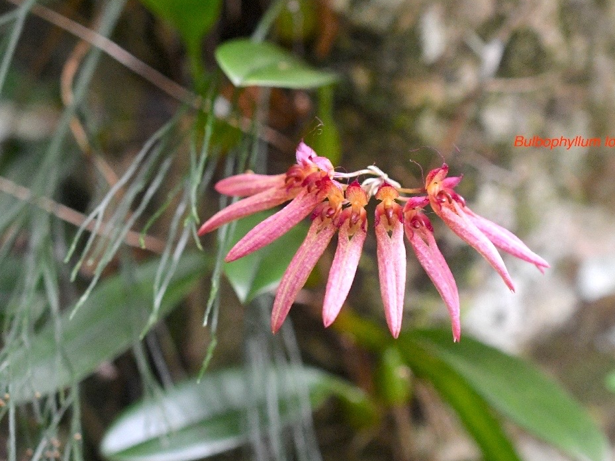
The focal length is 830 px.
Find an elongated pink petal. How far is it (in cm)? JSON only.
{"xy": [437, 273], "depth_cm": 17.7}
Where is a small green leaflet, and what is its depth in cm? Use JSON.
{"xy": [267, 67], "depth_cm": 27.8}
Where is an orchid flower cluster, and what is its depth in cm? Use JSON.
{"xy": [351, 229], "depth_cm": 17.9}
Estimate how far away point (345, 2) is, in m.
0.350
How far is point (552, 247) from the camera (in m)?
0.377
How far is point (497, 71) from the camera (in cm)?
36.0
